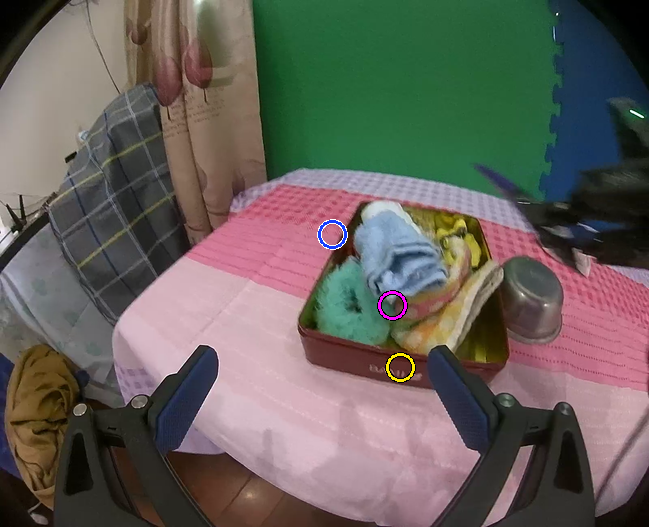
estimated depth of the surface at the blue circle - 15 inches
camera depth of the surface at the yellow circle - 7 inches
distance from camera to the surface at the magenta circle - 8 inches
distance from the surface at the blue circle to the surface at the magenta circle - 8 inches
